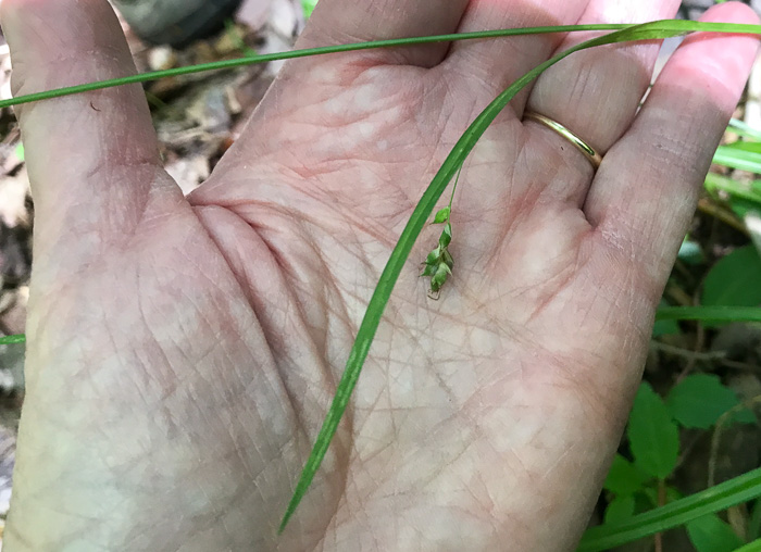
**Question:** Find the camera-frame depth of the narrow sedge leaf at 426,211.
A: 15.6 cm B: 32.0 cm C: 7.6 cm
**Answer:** A

